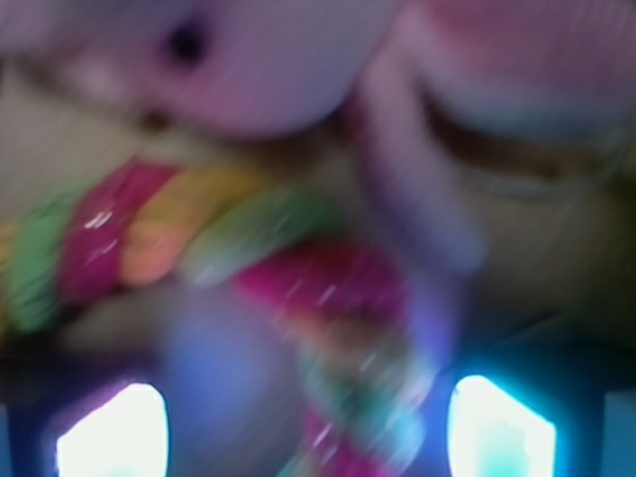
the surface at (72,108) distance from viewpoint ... 2.4 inches
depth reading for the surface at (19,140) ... 2.3 inches
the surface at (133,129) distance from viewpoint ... 2.4 inches
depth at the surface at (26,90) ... 2.3 inches
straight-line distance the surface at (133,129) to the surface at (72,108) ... 0.4 inches
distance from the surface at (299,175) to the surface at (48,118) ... 1.7 inches
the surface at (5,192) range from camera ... 2.3 inches
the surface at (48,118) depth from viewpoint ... 2.3 inches
